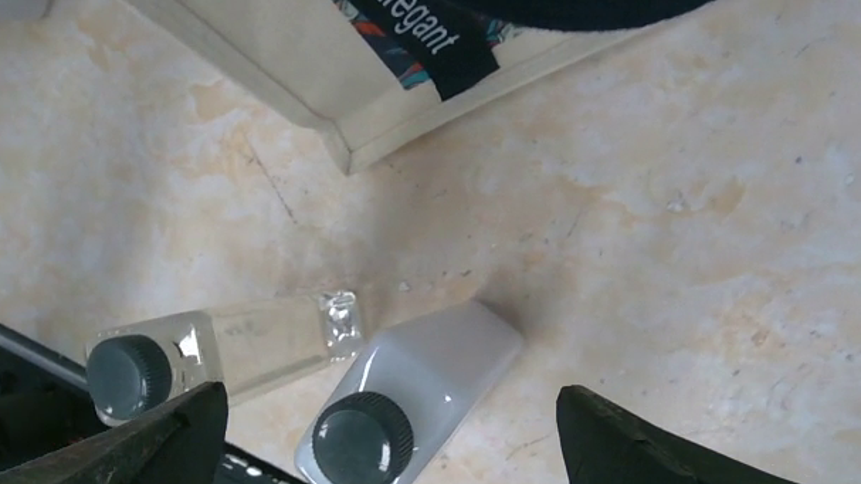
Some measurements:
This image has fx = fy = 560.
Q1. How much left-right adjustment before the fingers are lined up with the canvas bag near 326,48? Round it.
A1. left 0.03 meters

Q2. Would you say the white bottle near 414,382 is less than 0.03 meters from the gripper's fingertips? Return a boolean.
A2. false

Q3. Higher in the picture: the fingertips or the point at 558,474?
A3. the fingertips

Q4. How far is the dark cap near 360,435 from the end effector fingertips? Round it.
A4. ~0.05 meters

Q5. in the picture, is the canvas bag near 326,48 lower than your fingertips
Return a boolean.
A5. false

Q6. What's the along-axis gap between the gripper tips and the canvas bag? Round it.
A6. ~0.18 meters

